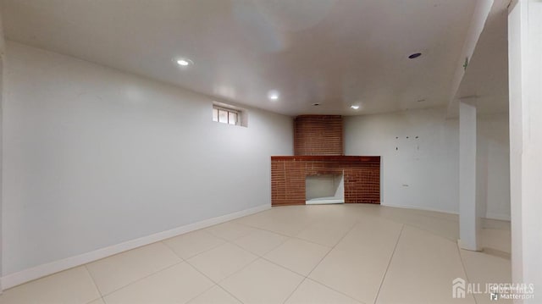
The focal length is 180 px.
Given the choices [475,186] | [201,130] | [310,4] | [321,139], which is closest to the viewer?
[310,4]

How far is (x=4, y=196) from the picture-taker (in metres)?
1.71

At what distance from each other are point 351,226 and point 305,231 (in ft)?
3.01

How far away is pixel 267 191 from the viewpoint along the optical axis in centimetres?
455

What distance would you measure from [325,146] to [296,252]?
11.2 ft

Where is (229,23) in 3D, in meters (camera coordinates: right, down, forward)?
(-0.35, -1.10, 1.52)

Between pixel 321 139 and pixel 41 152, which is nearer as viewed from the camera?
pixel 41 152

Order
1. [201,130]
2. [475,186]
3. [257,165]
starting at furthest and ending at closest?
[257,165] → [201,130] → [475,186]

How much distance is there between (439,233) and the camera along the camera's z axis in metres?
2.93

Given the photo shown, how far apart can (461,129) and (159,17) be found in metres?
3.75

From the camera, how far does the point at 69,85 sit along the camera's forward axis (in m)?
2.05

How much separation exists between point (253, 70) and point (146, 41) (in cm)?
117

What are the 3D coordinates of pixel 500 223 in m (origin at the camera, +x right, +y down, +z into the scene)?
(4.36, 1.35, 3.38)

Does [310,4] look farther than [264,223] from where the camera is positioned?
No

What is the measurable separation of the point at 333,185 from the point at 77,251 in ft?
17.9

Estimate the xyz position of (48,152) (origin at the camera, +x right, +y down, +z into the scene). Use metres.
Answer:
(-2.41, 0.00, 1.93)

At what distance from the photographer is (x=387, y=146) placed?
15.8ft

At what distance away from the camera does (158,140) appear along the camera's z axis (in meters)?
2.77

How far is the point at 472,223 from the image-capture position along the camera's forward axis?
235cm

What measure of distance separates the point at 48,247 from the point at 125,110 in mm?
1725

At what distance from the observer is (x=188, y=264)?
2.08 meters

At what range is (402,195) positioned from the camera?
4.61 meters

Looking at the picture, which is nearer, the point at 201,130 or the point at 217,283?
the point at 217,283
